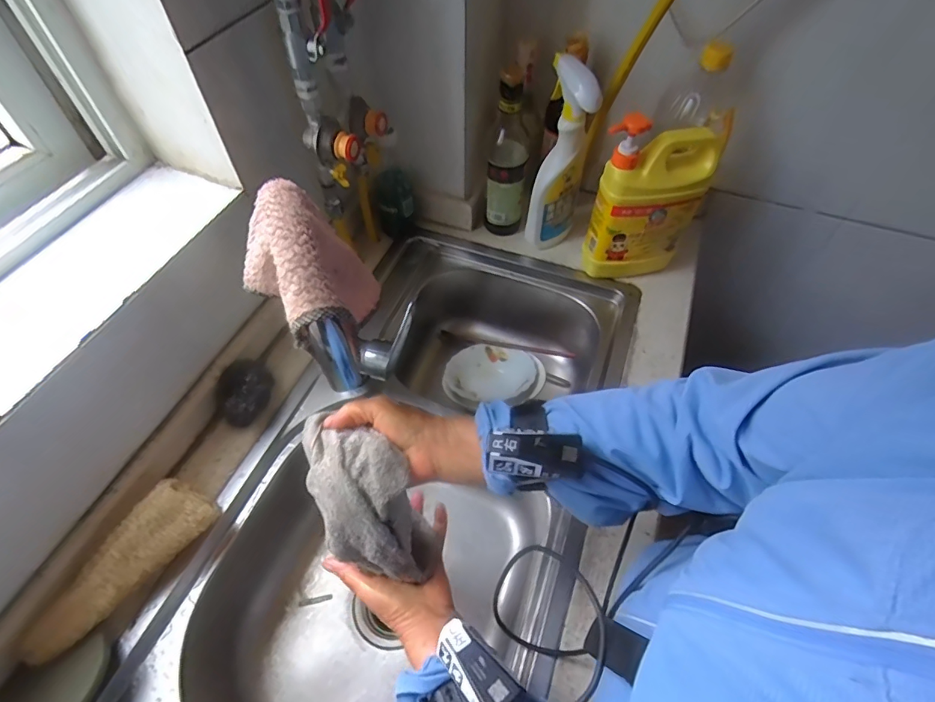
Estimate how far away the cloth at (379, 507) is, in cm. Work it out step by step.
Edge pixels: (327, 412), (396, 579)
Actual size: about 16.1 cm
Size in pixels = sqrt((396 - 327)^2 + (579 - 412)^2) = 181 px
Focal length: about 480 px
Distance = focal length * actual size / size in pixels = 480 * 16.1 / 181 = 42.7 cm
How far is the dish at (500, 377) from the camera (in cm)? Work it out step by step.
Edge pixels: (441, 385), (545, 369)
Actual size: about 18.0 cm
Size in pixels = sqrt((545 - 441)^2 + (385 - 369)^2) = 105 px
Distance = focal length * actual size / size in pixels = 480 * 18.0 / 105 = 82.3 cm
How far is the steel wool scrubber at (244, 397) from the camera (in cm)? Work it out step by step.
Edge pixels: (244, 358), (244, 427)
Actual size: about 8.9 cm
Size in pixels = 427 - 358 = 69 px
Distance = focal length * actual size / size in pixels = 480 * 8.9 / 69 = 61.9 cm
